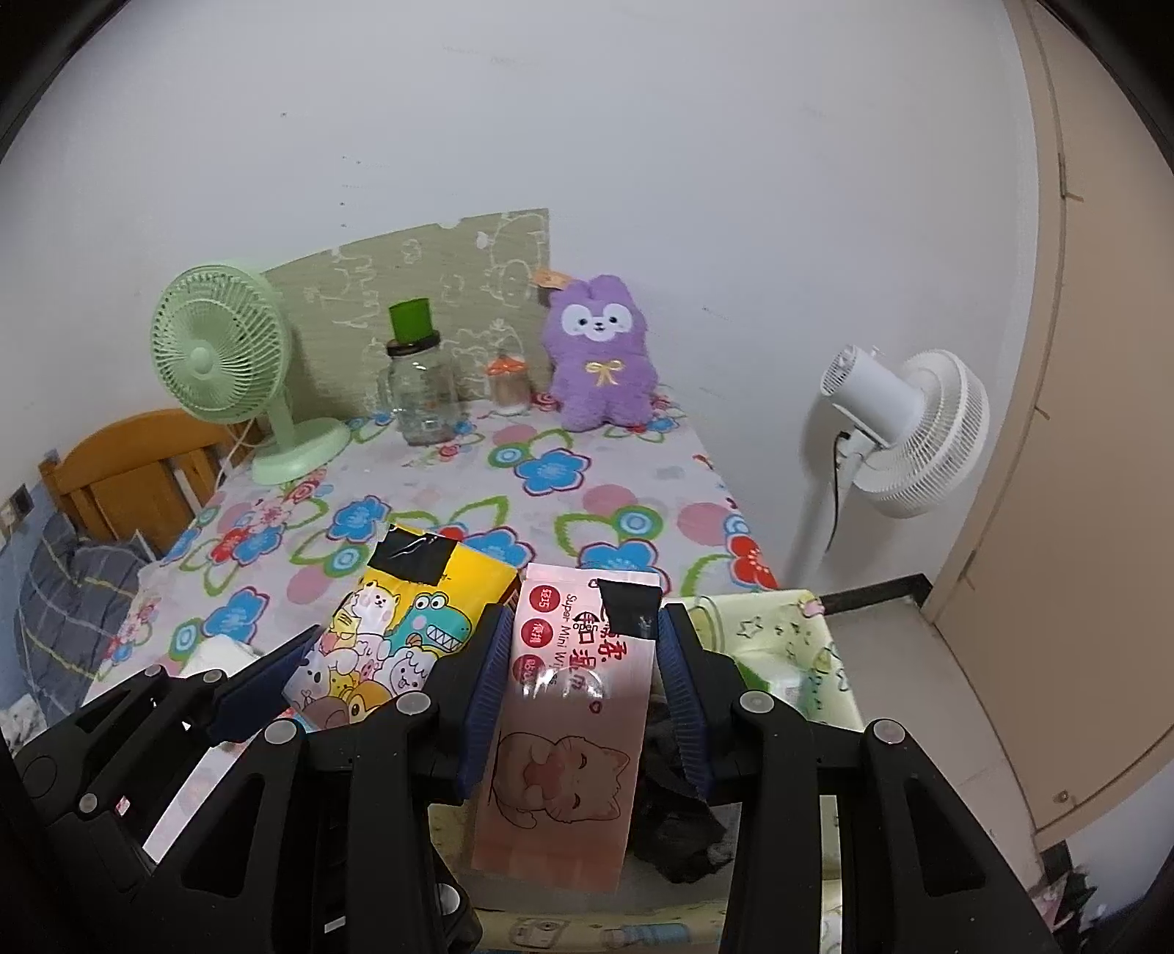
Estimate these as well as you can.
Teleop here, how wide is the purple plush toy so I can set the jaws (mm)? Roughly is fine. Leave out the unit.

123

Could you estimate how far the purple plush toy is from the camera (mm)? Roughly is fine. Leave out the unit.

547

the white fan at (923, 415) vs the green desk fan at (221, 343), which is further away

white fan

